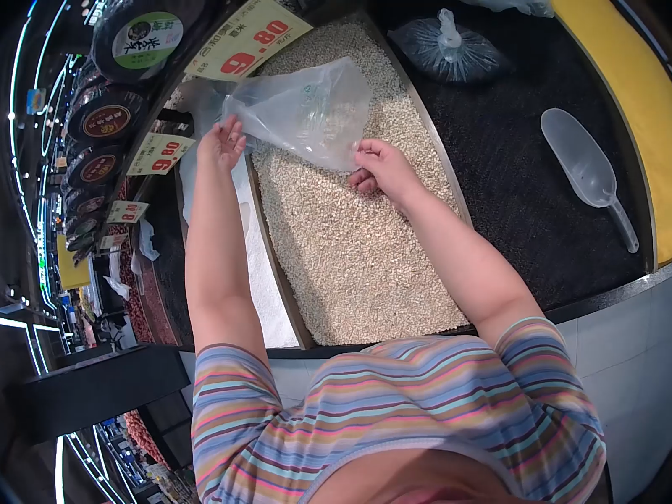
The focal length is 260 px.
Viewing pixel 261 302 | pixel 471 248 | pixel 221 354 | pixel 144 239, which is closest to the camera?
pixel 221 354

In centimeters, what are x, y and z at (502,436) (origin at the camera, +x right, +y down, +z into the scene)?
(12.8, 13.9, 12.7)

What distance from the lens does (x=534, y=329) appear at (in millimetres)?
213

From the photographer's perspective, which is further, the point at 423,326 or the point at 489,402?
the point at 423,326

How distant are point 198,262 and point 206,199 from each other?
0.095 m

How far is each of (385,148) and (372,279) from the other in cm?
23.9

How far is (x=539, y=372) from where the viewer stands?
0.165 m

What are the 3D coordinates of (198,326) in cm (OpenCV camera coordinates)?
(-17.7, 9.4, 28.9)

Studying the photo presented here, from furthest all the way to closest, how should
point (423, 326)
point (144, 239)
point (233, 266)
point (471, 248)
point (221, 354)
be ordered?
point (144, 239) > point (423, 326) > point (233, 266) > point (471, 248) > point (221, 354)

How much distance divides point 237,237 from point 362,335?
320 millimetres

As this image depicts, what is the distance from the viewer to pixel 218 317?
28.9 cm

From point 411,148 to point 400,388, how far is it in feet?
1.167

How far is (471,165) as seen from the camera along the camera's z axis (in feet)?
1.181

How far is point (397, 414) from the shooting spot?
192 millimetres

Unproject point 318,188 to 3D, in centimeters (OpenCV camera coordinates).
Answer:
(-3.0, -10.9, 43.2)

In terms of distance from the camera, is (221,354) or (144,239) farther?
(144,239)

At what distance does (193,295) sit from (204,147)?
0.237 m

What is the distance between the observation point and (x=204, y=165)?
35.0cm

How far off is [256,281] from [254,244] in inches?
3.87

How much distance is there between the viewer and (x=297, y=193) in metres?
0.472

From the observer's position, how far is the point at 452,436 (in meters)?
0.146

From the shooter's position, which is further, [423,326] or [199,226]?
[423,326]

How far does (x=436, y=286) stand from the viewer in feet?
1.410
